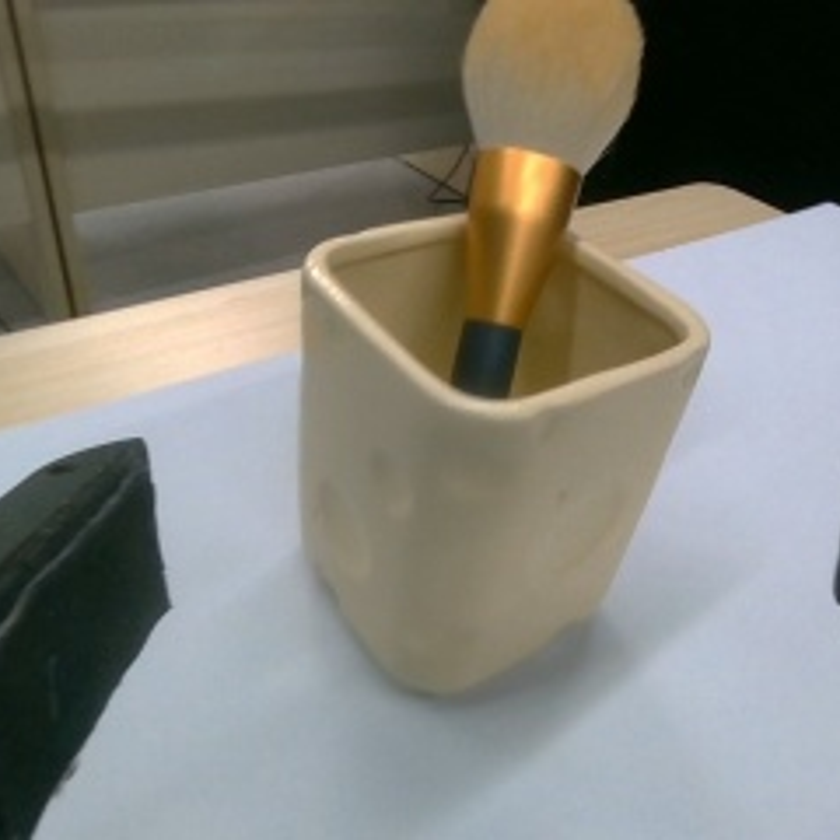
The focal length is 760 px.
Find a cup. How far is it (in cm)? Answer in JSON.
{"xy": [470, 498], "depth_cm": 16.1}
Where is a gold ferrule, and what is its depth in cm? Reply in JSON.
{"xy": [523, 183], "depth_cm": 19.7}
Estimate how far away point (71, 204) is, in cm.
130.8
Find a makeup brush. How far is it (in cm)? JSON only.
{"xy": [554, 47], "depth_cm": 18.7}
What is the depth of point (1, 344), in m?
0.359
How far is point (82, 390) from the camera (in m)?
0.339
